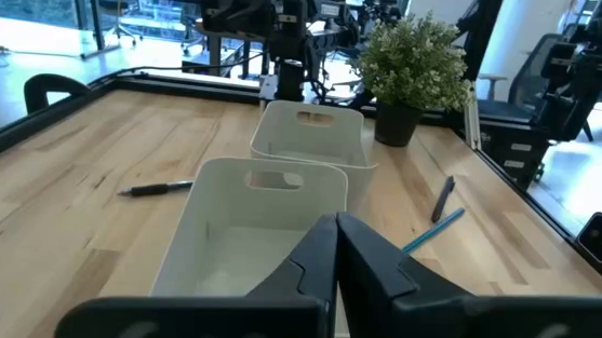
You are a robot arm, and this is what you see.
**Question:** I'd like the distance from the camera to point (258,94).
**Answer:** About 787 millimeters from the camera.

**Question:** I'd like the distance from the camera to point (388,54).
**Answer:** About 558 millimeters from the camera.

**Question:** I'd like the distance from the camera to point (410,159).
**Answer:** About 600 millimeters from the camera.

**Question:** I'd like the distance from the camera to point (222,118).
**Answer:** About 667 millimeters from the camera.

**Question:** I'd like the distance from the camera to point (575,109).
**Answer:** About 776 millimeters from the camera.

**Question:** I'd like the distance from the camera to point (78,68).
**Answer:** About 3575 millimeters from the camera.

